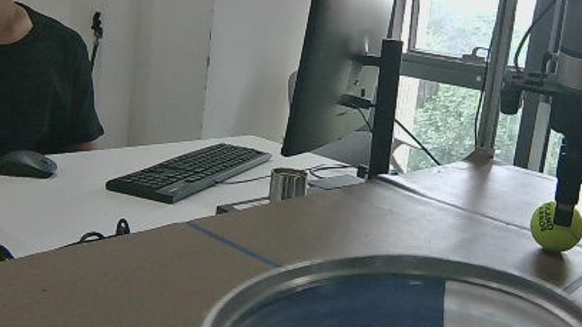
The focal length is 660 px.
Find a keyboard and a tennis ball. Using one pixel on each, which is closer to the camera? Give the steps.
Keyboard: pixel (184, 174), depth ≈ 133.3 cm
Tennis ball: pixel (555, 237), depth ≈ 85.6 cm
Comparison: 85.6 < 133.3
Answer: tennis ball
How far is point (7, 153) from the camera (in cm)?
139.7
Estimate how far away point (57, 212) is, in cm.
107.7
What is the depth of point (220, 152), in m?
1.573
